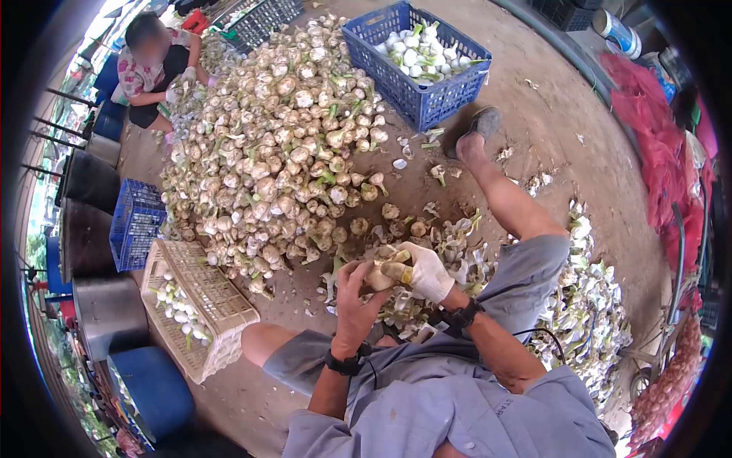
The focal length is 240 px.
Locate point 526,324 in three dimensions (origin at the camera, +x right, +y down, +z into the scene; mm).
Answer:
(331, 189, 390)

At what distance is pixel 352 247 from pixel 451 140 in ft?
1.636

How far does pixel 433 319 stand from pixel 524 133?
77.8 cm

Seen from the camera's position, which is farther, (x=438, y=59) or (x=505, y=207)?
(x=438, y=59)

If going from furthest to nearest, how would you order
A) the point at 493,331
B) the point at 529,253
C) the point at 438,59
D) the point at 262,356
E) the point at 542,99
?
the point at 542,99
the point at 438,59
the point at 262,356
the point at 529,253
the point at 493,331

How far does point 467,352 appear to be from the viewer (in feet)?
1.470

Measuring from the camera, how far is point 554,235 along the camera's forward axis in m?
0.368

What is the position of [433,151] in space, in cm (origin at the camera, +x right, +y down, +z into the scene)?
(21.4, -28.2, 74.3)

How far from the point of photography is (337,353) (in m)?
0.370

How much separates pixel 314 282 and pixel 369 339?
0.272 metres

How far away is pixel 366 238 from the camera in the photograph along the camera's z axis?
2.509ft

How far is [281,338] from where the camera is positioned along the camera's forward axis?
18.65 inches

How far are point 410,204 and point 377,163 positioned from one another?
17.9 cm

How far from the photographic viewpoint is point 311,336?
50.8 centimetres

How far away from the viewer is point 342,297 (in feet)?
1.237

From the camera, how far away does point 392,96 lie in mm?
723

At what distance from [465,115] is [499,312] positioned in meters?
0.673

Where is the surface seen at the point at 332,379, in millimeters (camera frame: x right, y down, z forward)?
(-67, 252, 351)

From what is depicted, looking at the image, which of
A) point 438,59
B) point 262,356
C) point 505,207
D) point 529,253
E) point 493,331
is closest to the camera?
point 493,331

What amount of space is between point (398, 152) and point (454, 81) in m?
0.315

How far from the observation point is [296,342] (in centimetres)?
48.2

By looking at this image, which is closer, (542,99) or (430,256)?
(430,256)

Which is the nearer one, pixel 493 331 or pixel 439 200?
pixel 493 331
